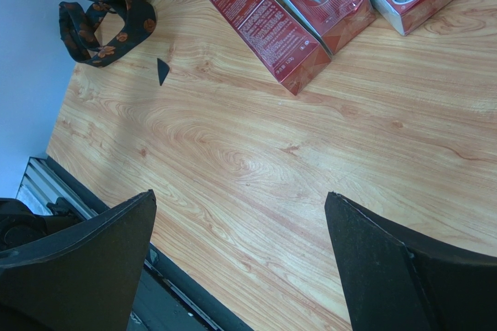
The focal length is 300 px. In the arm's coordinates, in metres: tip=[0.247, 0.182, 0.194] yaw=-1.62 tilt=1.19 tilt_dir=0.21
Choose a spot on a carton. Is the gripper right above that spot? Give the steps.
Carton: at (334, 19)
Going straight down, the gripper lands at: (339, 215)
Gap right in the picture ≈ 0.023 m
Gap up in the picture ≈ 0.188 m
Picture right, in the arm's axes = (cos(yaw), sin(yaw)) = (cos(-1.62), sin(-1.62)) = (-0.049, -0.999)
Picture up, in the arm's axes = (-sin(yaw), cos(yaw)) = (0.999, -0.049)
Move = gap right × picture right + gap up × picture up = 0.023 × (-0.049, -0.999) + 0.188 × (0.999, -0.049) = (0.187, -0.032) m
Target = tip + move = (0.247, 0.182) + (0.187, -0.032) = (0.434, 0.150) m
Length of the move = √(0.187² + (-0.032)²) = 0.190 m
Lined up (within 0.02 m)? 0.190 ≥ 0.02, so no
